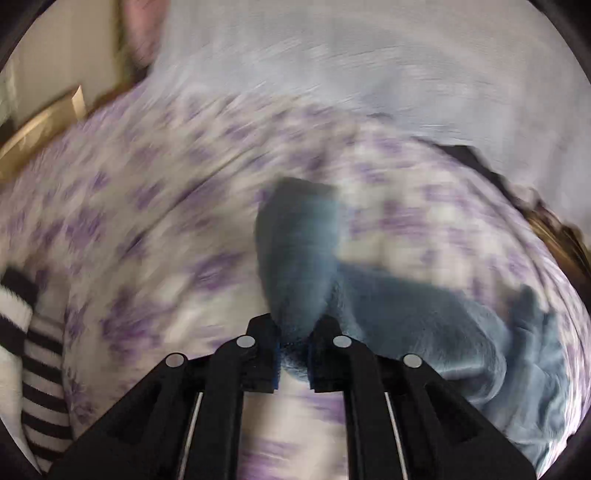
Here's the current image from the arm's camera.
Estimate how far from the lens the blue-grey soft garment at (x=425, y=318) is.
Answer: 13.7 cm.
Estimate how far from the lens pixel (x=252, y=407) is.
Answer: 11.3 cm.
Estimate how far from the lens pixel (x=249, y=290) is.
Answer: 17.4 cm.
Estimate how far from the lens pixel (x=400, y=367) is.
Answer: 6.2 cm.
